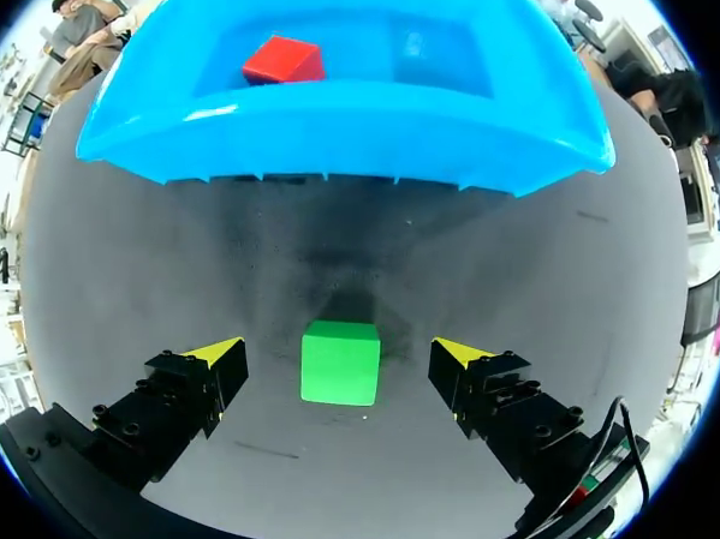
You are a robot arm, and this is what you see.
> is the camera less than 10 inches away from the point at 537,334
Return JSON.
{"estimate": true}
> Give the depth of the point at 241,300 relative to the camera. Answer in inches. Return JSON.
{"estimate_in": 4.7}
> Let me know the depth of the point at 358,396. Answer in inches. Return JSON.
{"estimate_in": 3.6}
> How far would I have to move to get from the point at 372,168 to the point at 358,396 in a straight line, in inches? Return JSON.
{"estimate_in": 3.8}
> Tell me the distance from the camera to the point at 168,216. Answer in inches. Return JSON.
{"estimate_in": 4.7}
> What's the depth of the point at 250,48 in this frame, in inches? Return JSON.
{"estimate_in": 4.5}
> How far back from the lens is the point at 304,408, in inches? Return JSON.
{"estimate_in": 4.7}
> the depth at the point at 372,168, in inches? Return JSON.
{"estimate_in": 4.2}
